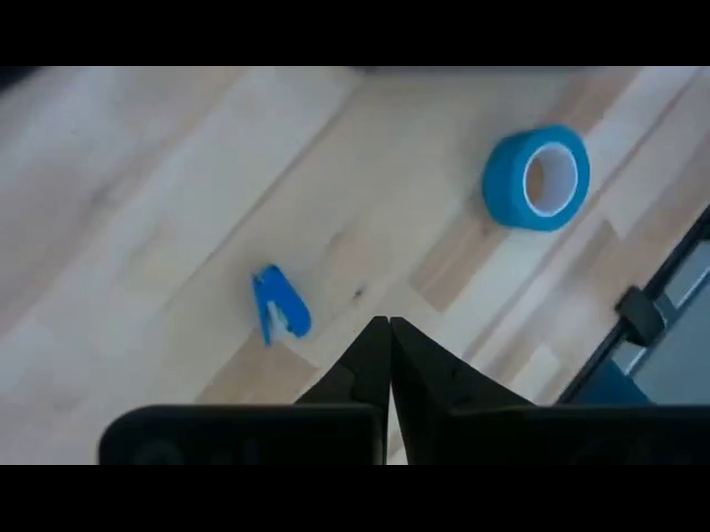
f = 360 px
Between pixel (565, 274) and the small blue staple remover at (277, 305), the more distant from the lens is pixel (565, 274).
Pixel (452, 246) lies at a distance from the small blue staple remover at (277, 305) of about one hundred fifteen millimetres.
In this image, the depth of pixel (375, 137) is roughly one hundred ninety-eight millimetres.
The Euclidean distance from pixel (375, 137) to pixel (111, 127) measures one hundred twenty-six millimetres.
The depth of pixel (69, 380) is one hundred seventy-three millimetres.
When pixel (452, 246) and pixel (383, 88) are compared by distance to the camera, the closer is pixel (383, 88).
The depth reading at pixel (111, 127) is one hundred fifty-eight millimetres.
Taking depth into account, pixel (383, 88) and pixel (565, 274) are one hundred eighty-nine millimetres apart.
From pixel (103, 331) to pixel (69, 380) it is twenty-nine millimetres.
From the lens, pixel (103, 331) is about one hundred seventy-three millimetres away.
